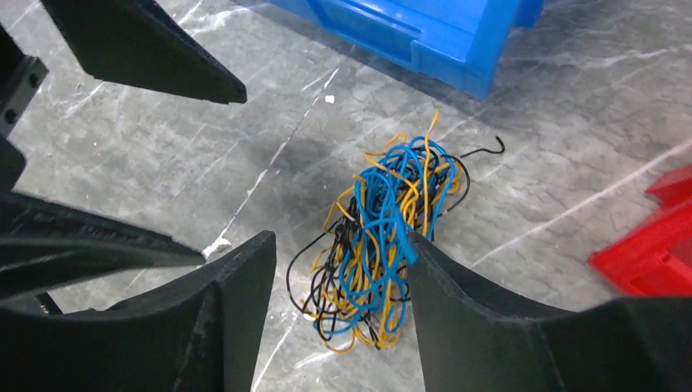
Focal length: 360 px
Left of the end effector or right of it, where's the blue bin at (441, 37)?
Right.
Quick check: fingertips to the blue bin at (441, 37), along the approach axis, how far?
8.3 cm.
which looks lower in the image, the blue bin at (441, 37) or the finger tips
The finger tips.
